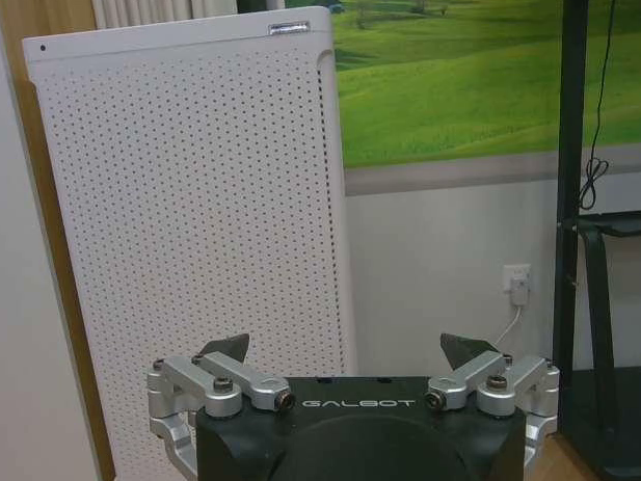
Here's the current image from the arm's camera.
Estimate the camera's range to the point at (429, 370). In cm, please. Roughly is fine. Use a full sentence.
The point at (429, 370) has a depth from the camera of 137 cm.
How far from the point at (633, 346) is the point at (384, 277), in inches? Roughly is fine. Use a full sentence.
The estimated distance from the point at (633, 346) to the point at (384, 277) is 33 in.
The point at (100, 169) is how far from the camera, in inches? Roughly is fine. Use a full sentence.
The point at (100, 169) has a depth from the camera of 31 in.
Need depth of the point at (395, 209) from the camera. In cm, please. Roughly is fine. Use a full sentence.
The point at (395, 209) lies at roughly 128 cm from the camera.
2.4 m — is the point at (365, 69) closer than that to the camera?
Yes.
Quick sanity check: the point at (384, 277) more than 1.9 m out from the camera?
No.
